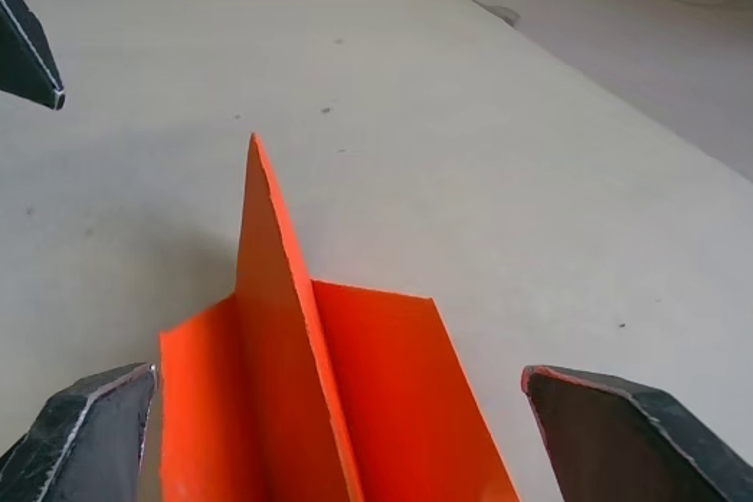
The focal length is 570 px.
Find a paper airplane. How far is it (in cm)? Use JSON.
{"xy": [340, 496], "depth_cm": 10.2}
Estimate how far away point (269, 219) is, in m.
0.143
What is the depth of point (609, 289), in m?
0.190
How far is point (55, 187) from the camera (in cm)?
21.8
